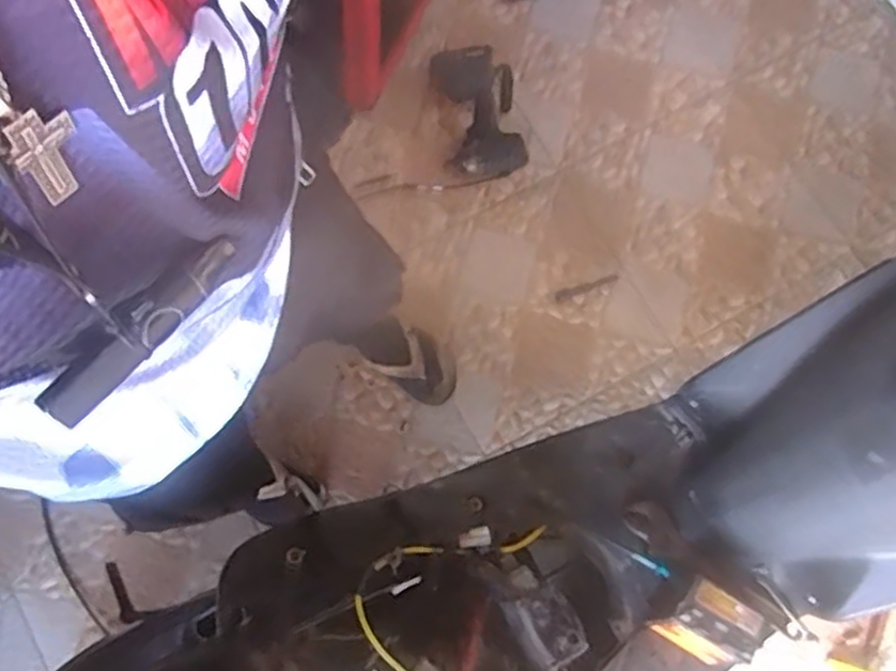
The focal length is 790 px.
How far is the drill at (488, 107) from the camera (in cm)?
149.5
